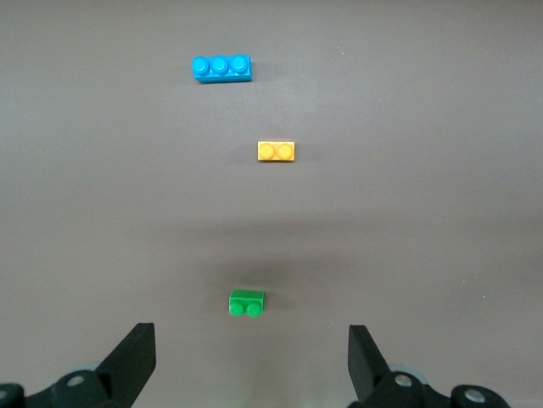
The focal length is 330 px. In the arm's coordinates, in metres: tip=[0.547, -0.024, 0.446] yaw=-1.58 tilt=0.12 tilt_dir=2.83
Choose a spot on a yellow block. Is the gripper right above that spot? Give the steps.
Yellow block: pixel (270, 150)
Where the gripper would land: (276, 192)
Offset right in the image ≈ -0.008 m
Offset up in the image ≈ 0.077 m
Image right, in the arm's axes = (cos(yaw), sin(yaw)) = (cos(-1.58), sin(-1.58)) = (-0.009, -1.000)
Image up, in the arm's axes = (-sin(yaw), cos(yaw)) = (1.000, -0.009)
Move = offset right × image right + offset up × image up = -0.008 × (-0.009, -1.000) + 0.077 × (1.000, -0.009) = (0.077, 0.007) m
New position = tip + move = (0.547, -0.024) + (0.077, 0.007) = (0.624, -0.017) m
Distance to move = √(0.077² + 0.007²) = 0.077 m
Lined up (within 0.02 m)? 0.077 ≥ 0.02, so no
